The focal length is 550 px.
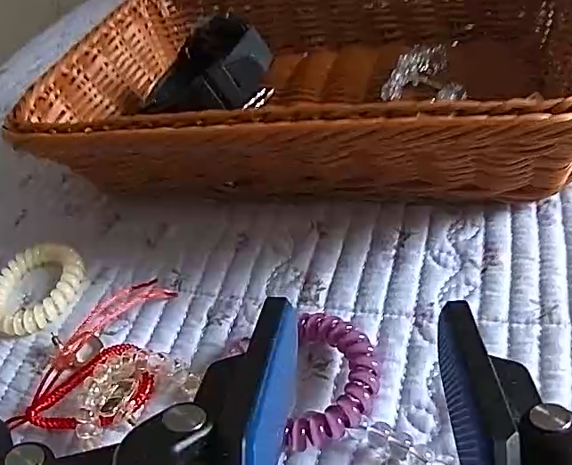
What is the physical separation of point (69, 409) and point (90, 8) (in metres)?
0.544

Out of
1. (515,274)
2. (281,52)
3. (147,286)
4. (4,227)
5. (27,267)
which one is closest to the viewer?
(515,274)

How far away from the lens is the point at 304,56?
12.89 inches

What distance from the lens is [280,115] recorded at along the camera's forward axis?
0.597 ft

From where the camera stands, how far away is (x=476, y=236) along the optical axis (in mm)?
207

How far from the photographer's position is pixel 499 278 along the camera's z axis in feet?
0.618

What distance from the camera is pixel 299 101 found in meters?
0.282

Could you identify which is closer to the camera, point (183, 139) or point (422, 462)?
point (422, 462)

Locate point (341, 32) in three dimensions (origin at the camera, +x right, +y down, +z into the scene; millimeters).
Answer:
(33, -123, 322)

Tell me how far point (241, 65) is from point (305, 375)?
0.147 m

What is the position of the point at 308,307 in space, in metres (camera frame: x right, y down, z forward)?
(0.008, 0.028, 0.201)

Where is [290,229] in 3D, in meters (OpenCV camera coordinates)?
(0.002, -0.001, 0.234)

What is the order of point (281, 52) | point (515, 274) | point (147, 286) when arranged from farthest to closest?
1. point (281, 52)
2. point (147, 286)
3. point (515, 274)

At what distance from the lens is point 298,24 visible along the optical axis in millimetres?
330

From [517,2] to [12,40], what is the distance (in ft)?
4.289

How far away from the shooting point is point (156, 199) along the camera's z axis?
0.273 meters

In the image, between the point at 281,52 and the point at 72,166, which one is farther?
the point at 281,52

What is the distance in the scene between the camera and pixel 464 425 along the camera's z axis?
0.089m

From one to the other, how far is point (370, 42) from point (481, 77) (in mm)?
83

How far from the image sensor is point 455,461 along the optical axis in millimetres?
146

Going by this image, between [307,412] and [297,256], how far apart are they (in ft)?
0.247

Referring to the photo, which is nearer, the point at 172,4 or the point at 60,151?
the point at 60,151

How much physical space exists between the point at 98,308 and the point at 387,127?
0.142 metres
